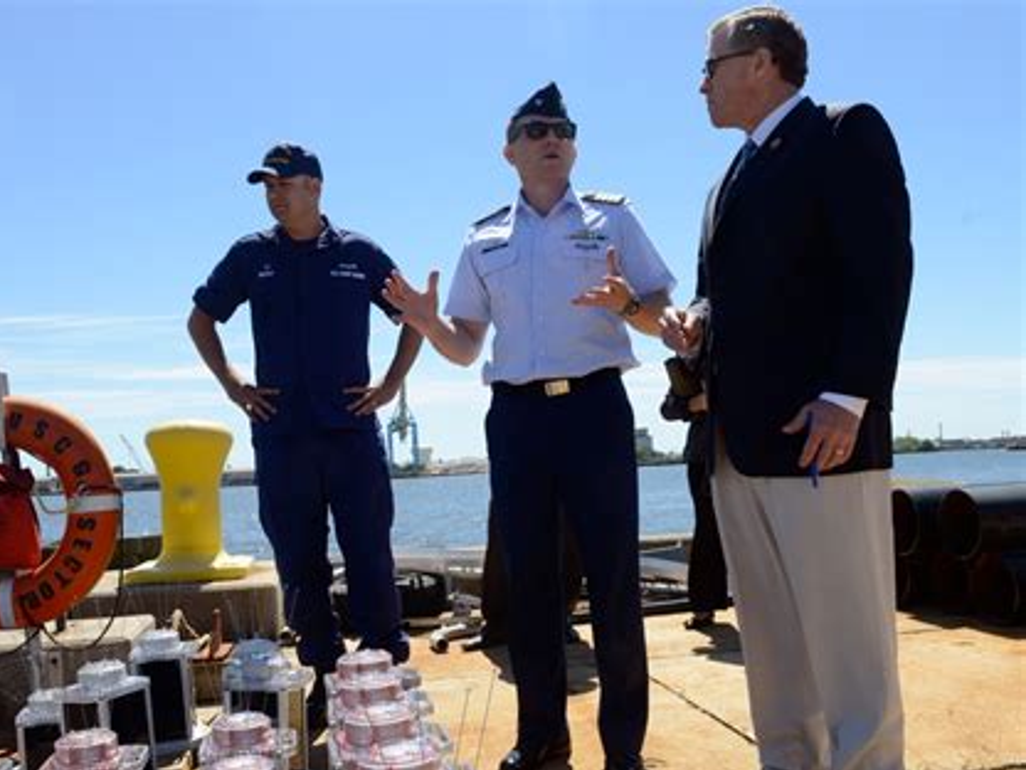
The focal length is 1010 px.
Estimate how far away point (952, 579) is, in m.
5.004
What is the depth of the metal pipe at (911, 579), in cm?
516.8
